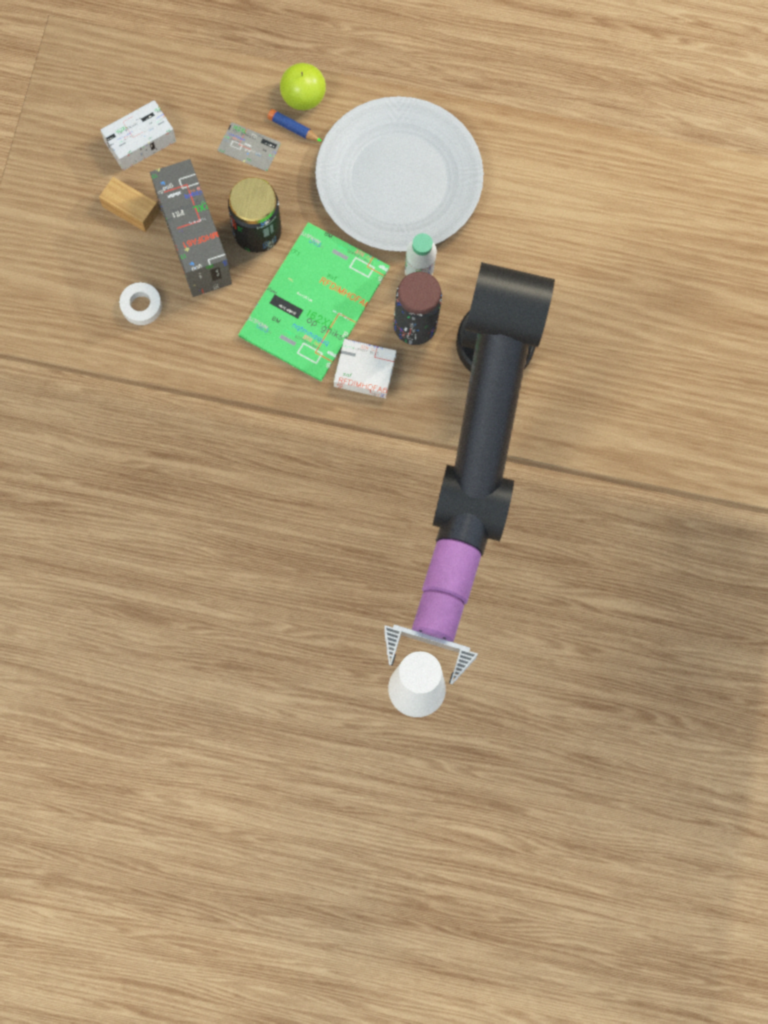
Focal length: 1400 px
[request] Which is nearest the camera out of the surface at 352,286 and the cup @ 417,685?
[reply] the cup @ 417,685
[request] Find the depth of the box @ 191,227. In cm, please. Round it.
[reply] 206 centimetres
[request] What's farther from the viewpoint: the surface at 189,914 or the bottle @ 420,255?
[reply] the surface at 189,914
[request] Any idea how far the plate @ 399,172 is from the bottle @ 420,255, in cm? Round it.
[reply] 20 centimetres
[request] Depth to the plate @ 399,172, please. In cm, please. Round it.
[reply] 219 centimetres
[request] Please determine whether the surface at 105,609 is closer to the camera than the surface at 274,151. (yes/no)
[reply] no
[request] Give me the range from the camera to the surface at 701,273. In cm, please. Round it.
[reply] 217 centimetres
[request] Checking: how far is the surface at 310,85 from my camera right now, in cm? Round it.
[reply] 216 centimetres
